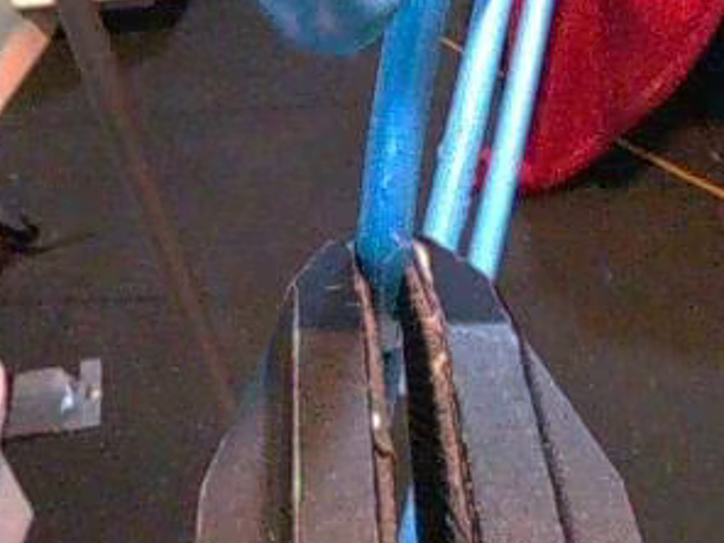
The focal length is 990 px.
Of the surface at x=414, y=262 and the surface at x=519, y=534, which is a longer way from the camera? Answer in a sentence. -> The surface at x=414, y=262 is deeper.
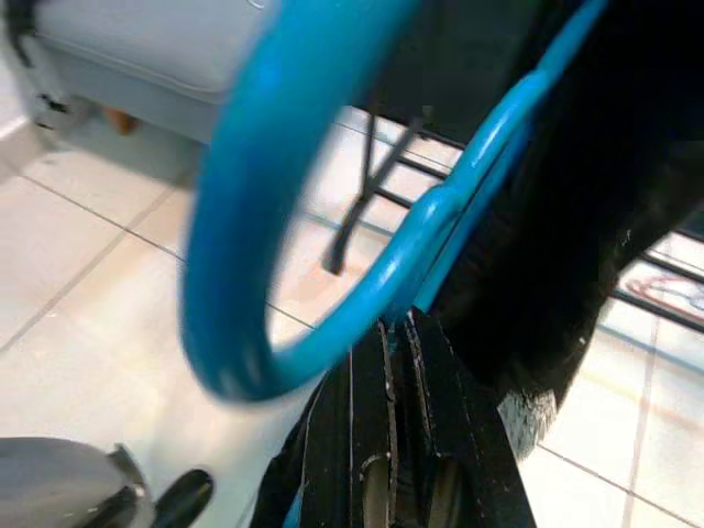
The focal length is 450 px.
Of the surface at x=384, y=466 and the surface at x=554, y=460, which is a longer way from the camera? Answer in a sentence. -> The surface at x=554, y=460 is deeper.
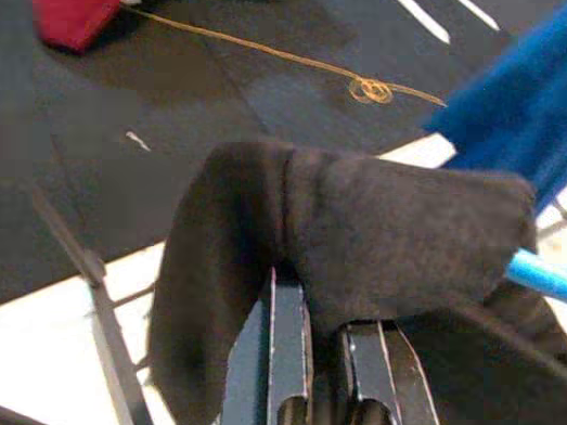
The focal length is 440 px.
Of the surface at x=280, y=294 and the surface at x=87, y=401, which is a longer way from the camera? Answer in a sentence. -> The surface at x=87, y=401 is deeper.
